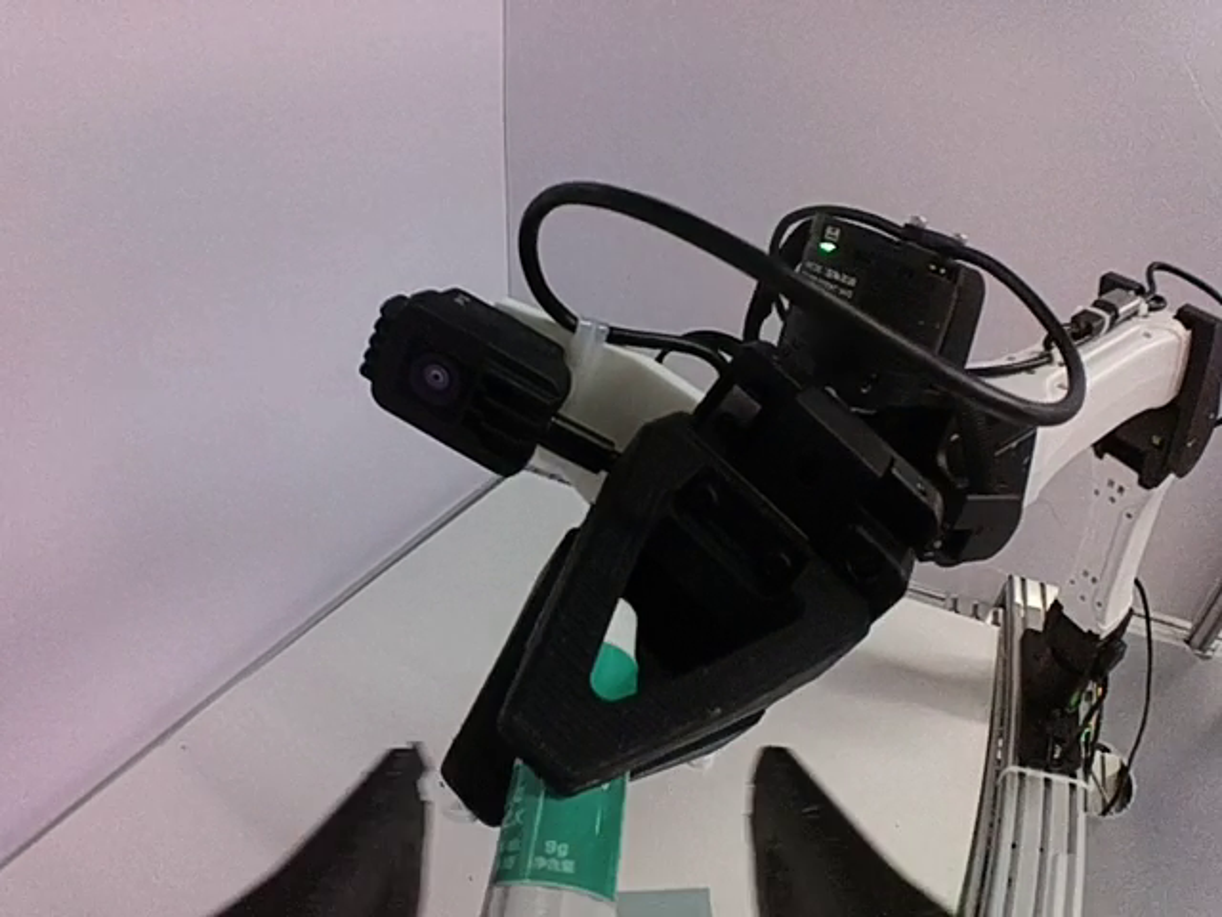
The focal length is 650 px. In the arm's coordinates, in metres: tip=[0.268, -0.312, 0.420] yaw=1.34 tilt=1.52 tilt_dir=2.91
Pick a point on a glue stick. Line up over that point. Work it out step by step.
Glue stick: at (568, 845)
Going straight down, the gripper lands at: (591, 783)
Offset right in the image: about -0.003 m
Offset up in the image: about -0.012 m
Image right, in the arm's axes = (cos(yaw), sin(yaw)) = (cos(1.34), sin(1.34)) = (0.229, 0.973)
Image up, in the arm's axes = (-sin(yaw), cos(yaw)) = (-0.973, 0.229)
Move = offset right * image right + offset up * image up = -0.003 * (0.229, 0.973) + (-0.012) * (-0.973, 0.229) = (0.011, -0.006) m
Goal = tip + move = (0.268, -0.312) + (0.011, -0.006) = (0.279, -0.318) m
Distance to move = sqrt(0.011^2 + (-0.006)^2) = 0.013 m
Lined up already (within 0.02 m)? 0.013 < 0.02, so yes
